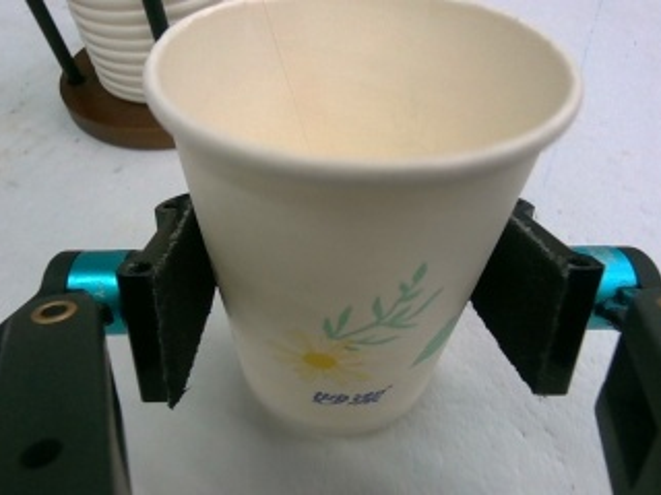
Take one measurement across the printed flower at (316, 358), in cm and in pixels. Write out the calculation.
Physical span ≈ 1.5 cm
Edges: (278, 351), (359, 368)
Span in the image = √((359 − 278)² + (368 − 351)²) = 83 px
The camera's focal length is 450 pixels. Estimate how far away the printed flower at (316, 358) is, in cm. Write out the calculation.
Distance = focal length × physical span / span in the image = 450 × 1.5 / 83 = 8.1 cm
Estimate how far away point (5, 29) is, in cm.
27.3
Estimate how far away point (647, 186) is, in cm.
16.7
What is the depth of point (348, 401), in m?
0.088
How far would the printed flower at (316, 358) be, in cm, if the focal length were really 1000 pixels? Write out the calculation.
Distance = focal length × physical span / span in the image = 1000 × 1.5 / 83 = 18.1 cm
